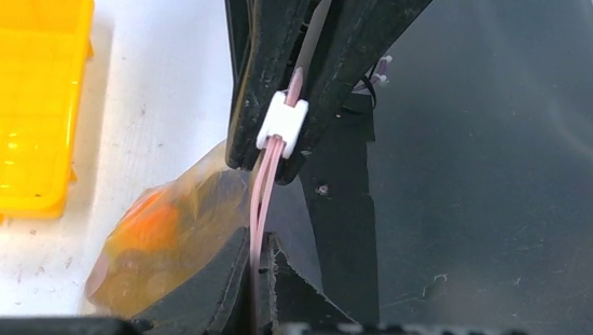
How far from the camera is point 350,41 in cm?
11.9

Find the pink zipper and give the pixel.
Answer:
(260,201)

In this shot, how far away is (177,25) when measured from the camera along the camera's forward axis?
21.80 inches

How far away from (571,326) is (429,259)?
163mm

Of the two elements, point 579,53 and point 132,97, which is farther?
point 579,53

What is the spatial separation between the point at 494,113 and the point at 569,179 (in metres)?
0.12

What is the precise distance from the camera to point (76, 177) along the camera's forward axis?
1.453 ft

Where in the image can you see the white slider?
(281, 124)

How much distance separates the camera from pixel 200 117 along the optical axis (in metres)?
0.50

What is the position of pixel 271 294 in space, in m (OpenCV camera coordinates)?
(-0.005, 0.025, 0.090)

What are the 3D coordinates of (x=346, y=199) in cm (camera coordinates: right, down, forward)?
(5.2, 3.4, 49.3)

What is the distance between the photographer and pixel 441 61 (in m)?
0.62

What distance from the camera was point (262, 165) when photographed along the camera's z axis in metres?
0.12

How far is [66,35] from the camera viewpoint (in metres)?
0.51

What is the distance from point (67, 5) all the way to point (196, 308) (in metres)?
0.49

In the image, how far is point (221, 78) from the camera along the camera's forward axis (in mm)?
533

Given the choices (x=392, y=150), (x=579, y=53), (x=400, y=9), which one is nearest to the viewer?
(x=400, y=9)

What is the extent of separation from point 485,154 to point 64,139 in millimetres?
457
